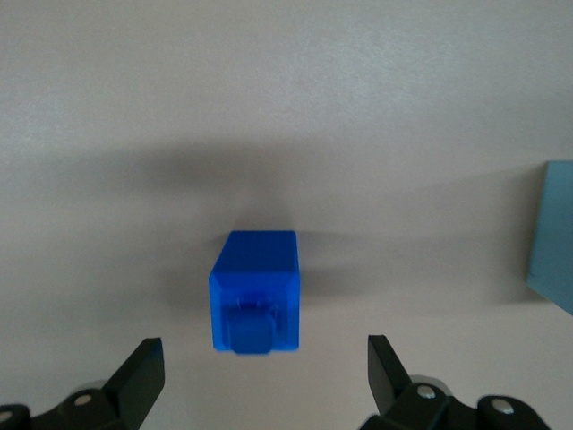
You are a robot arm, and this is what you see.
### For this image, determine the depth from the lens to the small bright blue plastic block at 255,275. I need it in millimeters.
Maybe 173 mm.

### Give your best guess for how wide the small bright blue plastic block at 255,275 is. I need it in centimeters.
About 4.6 cm.

